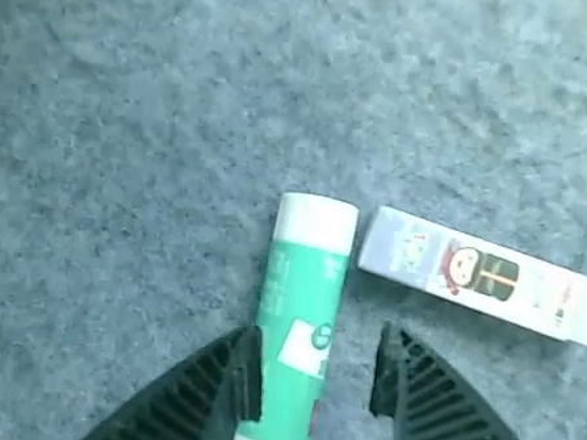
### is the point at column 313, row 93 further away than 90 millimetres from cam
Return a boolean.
true

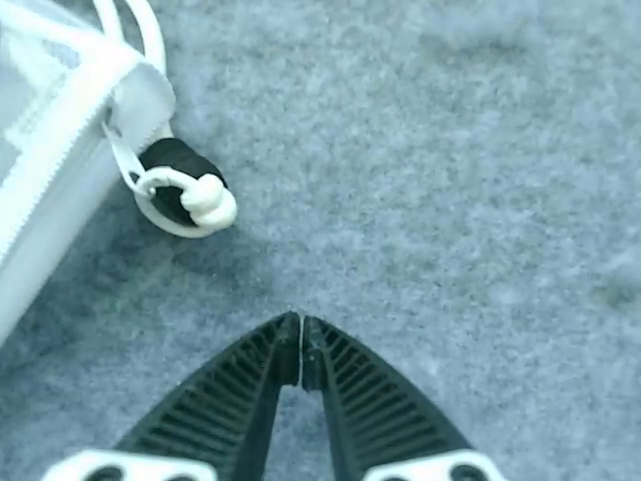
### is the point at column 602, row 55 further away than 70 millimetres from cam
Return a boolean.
true

